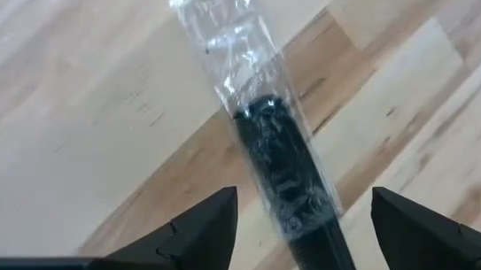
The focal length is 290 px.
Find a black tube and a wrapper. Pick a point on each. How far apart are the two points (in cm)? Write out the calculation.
Black tube: at (300, 199), depth ≈ 14.9 cm
Wrapper: at (221, 21), depth ≈ 13.1 cm
Gap across the image ≈ 9.2 cm
Depth gap = 14.9 − 13.1 = 1.8 cm
Distance = √(gap across the image² + depth gap²) = √(9.2² + 1.8²) = 9.4 cm
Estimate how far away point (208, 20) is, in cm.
13.0
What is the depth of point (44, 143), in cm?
11.8
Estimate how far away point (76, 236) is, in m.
0.12
